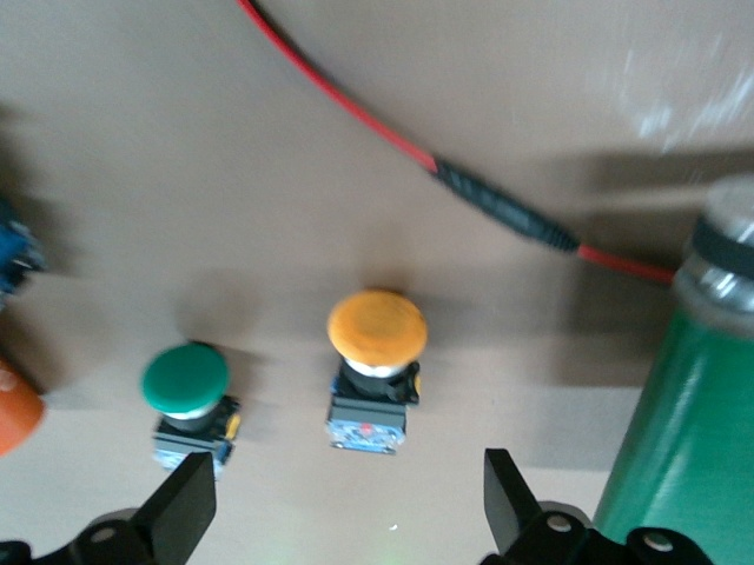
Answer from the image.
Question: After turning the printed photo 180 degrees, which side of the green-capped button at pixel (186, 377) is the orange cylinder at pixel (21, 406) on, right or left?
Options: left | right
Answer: right

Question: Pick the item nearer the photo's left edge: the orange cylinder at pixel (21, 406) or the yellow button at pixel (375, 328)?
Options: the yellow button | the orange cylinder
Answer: the orange cylinder

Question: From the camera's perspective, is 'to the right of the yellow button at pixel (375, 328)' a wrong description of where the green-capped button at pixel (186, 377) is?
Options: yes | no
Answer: yes

